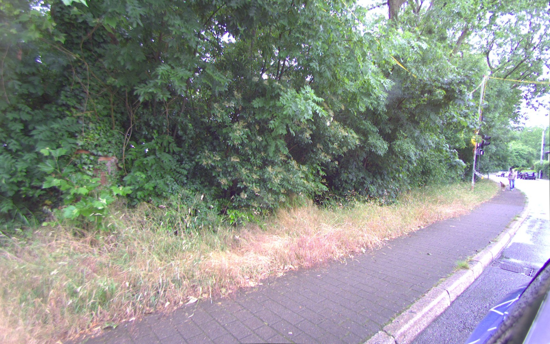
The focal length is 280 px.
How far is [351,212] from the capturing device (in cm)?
701

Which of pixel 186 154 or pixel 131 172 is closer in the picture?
pixel 131 172

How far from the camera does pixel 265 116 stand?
4.46 meters

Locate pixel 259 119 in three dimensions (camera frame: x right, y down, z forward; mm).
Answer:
(-211, -827, 4952)

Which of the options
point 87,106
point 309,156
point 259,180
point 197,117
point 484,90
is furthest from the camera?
point 484,90

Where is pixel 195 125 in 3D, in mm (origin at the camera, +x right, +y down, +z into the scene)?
(-1258, -694, 4707)

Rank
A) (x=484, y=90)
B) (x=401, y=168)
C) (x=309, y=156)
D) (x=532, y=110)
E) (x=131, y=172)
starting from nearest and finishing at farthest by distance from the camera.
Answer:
(x=131, y=172), (x=309, y=156), (x=401, y=168), (x=484, y=90), (x=532, y=110)

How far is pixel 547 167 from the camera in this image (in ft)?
186

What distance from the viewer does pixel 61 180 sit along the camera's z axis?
3.33 m

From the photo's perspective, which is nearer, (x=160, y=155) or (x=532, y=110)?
(x=160, y=155)

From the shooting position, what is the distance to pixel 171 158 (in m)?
4.63

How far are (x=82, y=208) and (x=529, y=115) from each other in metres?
30.6

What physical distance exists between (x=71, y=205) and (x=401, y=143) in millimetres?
6574

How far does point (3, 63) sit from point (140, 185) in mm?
1959

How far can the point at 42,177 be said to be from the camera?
11.1ft

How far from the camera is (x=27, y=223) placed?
3515 millimetres

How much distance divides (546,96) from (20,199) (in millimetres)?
28144

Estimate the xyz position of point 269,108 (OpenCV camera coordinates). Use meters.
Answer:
(-0.03, -0.90, 4.43)

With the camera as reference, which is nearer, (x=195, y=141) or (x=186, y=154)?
(x=195, y=141)

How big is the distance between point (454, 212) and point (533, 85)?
2526 centimetres

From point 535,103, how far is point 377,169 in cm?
2374

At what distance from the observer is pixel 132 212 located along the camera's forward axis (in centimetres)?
406

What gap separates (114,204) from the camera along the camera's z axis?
406 centimetres
